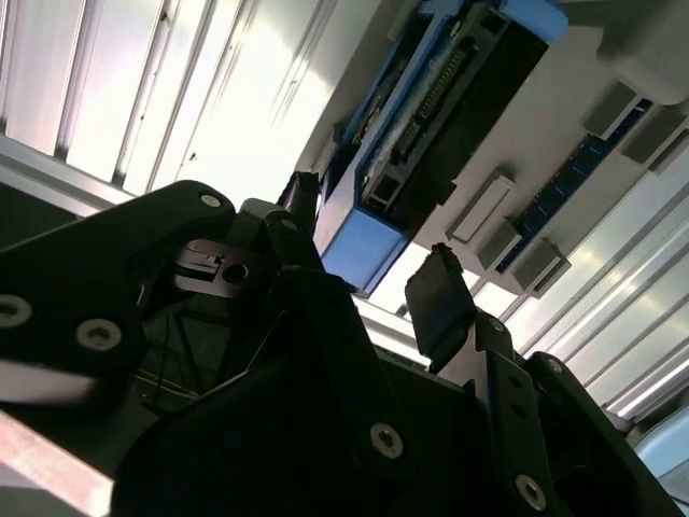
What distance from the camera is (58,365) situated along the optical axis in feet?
0.178

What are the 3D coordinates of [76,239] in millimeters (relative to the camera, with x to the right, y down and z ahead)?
(-46, -3, 74)

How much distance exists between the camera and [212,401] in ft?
0.218

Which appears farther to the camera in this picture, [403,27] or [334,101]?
[334,101]

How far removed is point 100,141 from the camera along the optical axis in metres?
0.285

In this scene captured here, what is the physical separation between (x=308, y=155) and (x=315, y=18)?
0.081 meters

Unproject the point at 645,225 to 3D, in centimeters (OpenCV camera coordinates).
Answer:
(22.8, -2.3, 31.8)

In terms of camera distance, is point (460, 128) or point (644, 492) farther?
point (460, 128)

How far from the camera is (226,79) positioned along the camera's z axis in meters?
0.266

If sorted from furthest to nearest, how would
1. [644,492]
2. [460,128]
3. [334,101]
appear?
[334,101], [460,128], [644,492]

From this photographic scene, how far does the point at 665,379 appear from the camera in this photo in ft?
1.300

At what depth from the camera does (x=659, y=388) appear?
1.318 ft

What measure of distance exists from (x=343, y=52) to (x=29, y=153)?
22.3 cm

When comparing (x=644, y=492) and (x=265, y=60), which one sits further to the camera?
(x=265, y=60)

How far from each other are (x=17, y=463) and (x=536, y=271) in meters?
0.312

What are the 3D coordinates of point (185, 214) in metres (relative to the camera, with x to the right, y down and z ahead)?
(-0.034, -0.009, 0.094)

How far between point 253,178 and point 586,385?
35.8 cm

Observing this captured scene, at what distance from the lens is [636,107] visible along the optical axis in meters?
0.246

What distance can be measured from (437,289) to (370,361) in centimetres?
6.9

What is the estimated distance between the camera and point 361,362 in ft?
0.246

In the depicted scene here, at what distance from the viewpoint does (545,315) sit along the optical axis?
1.183ft

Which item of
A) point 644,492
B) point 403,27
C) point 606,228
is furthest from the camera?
point 606,228

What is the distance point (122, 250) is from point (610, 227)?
13.48 inches
